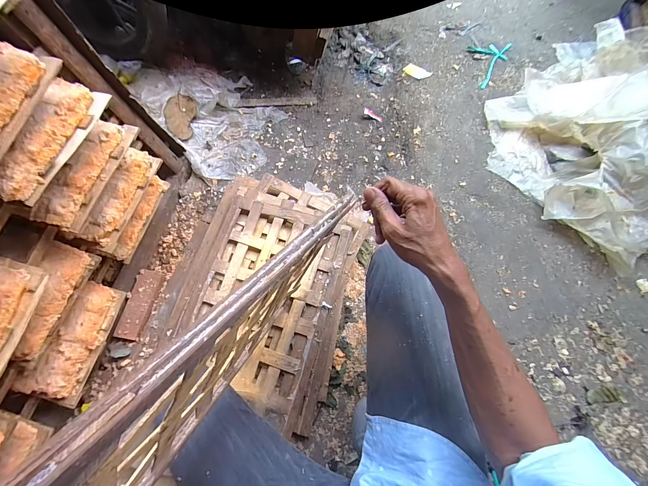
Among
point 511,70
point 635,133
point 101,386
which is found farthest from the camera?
point 511,70

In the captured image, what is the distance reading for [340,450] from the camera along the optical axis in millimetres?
649

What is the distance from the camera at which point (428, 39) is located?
43.64 inches

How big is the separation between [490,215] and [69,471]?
3.173 ft

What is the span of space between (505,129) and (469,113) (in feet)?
0.426

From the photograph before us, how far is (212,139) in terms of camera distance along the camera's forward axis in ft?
2.845

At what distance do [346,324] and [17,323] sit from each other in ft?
2.082

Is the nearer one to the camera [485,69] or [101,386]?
[101,386]

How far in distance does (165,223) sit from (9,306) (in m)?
0.380

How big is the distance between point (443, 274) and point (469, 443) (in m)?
0.266

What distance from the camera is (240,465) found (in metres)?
0.444

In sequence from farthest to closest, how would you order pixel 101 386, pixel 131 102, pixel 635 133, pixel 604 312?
pixel 635 133, pixel 604 312, pixel 101 386, pixel 131 102

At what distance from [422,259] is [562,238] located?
776 millimetres

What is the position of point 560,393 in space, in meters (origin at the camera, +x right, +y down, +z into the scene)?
(0.576, 0.367, 0.683)

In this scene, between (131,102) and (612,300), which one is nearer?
(131,102)

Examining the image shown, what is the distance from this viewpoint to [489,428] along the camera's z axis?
0.326m

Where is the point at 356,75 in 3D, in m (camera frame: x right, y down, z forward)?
(0.119, -0.607, 1.017)

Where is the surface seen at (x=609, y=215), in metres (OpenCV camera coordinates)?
(0.816, -0.078, 0.800)

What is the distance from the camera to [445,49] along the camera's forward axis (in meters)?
1.098

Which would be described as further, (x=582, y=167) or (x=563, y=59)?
(x=563, y=59)

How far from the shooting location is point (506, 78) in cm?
105.0

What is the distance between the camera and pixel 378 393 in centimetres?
45.7

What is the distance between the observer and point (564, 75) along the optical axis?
100.4 cm
